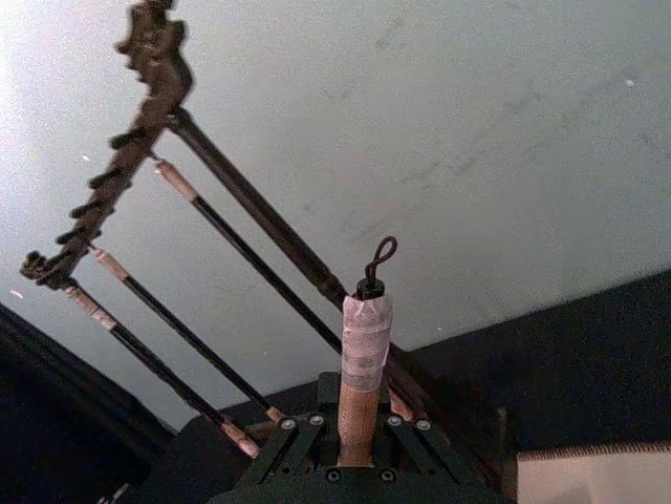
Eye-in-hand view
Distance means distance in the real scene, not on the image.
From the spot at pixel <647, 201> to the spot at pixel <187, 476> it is 0.776 m.
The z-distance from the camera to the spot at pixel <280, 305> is 0.567 m.
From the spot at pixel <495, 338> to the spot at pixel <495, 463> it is 0.161 m.
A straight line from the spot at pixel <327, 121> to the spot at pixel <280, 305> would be 0.279 m long.
